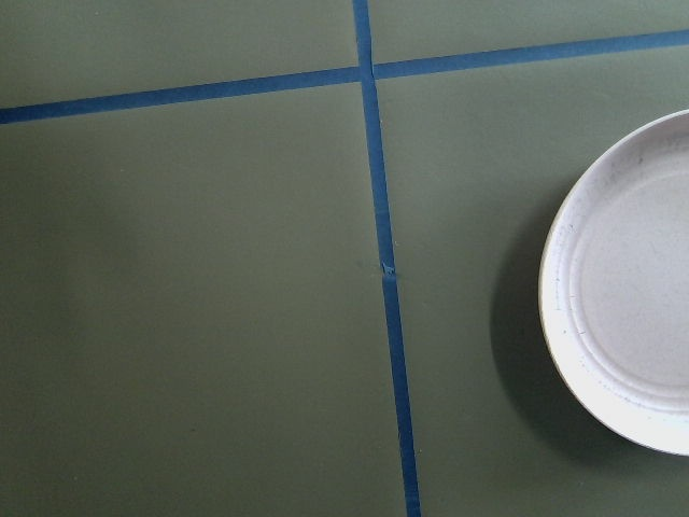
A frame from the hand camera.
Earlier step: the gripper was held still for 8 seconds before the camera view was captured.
What's the camera depth reading for the pink plate at column 634, row 312 in millimeters?
Answer: 350
How much distance lies between the spot at pixel column 550, row 46 and the pink plate at column 634, row 312, point to point in millimeters?
Answer: 192
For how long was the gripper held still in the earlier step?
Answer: The gripper was held still for 8 seconds.
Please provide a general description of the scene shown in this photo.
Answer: A round, pale plate with a raised rim rests on a dull greenish-grey surface and is cut off by the right edge of the photo. Strips of blue tape cross one another on the surface and divide it into sections. The remainder of the surface is empty.
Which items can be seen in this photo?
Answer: A pale round plate and blue tape strips.
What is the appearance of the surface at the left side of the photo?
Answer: It is a flat, plain surface of a dull greenish-grey colour.
